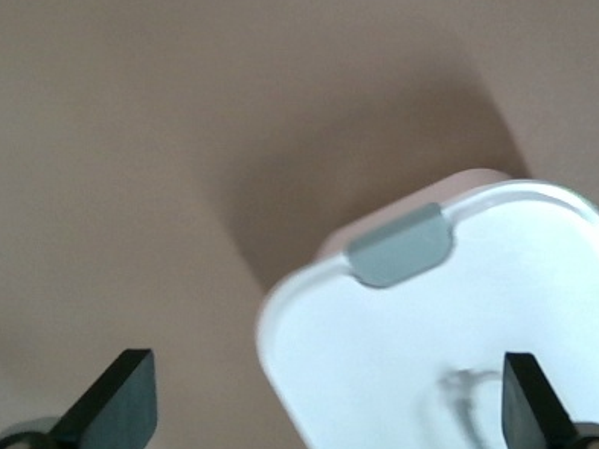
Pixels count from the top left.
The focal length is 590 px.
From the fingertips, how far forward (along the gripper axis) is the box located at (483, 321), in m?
0.199 meters

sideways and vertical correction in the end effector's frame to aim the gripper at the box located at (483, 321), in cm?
Right: 8.3 centimeters, down: 5.6 centimeters

